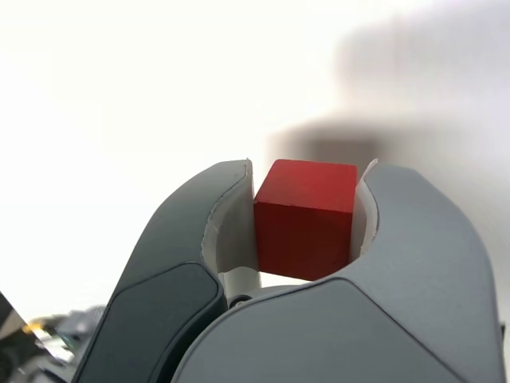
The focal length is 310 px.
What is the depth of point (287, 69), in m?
0.193
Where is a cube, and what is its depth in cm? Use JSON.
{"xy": [307, 220], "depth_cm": 11.3}
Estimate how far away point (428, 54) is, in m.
0.171
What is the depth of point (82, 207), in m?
0.299
